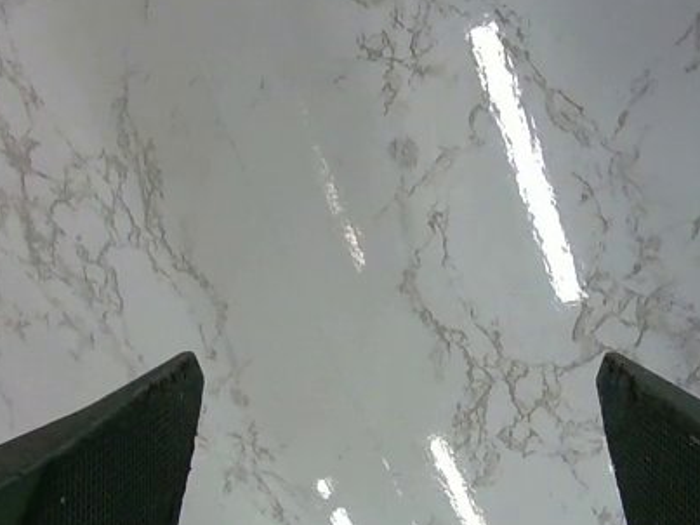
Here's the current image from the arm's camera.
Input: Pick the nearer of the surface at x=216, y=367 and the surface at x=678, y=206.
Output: The surface at x=678, y=206 is closest.
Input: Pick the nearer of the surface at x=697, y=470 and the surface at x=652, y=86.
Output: The surface at x=697, y=470 is closest.
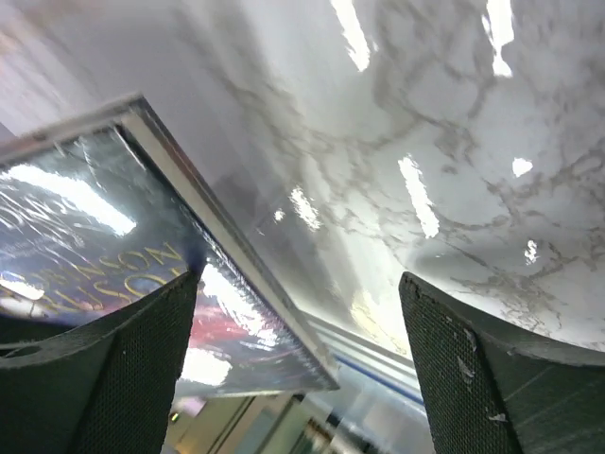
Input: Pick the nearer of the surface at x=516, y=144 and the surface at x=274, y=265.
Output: The surface at x=516, y=144 is closest.
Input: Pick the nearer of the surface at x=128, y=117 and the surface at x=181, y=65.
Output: The surface at x=128, y=117 is closest.
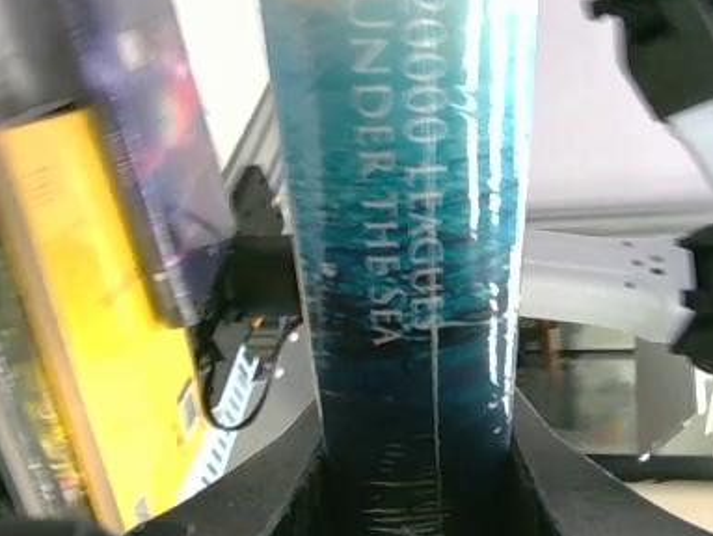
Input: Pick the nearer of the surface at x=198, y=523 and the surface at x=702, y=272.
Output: The surface at x=198, y=523 is closest.
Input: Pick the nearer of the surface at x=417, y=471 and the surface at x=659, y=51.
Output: The surface at x=417, y=471 is closest.
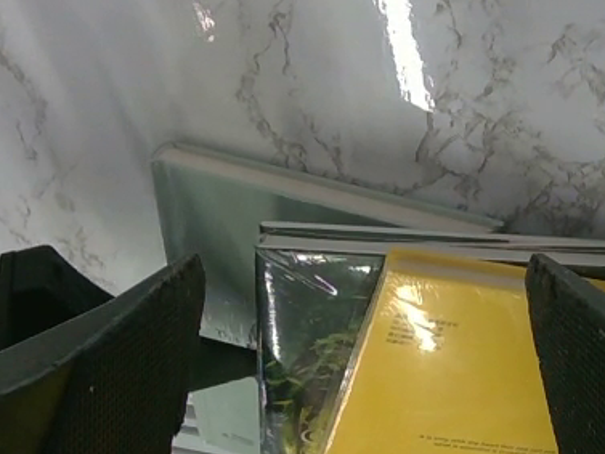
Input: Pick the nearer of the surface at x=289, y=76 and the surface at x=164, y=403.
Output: The surface at x=164, y=403 is closest.
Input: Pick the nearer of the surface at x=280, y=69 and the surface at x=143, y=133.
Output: The surface at x=280, y=69 is closest.
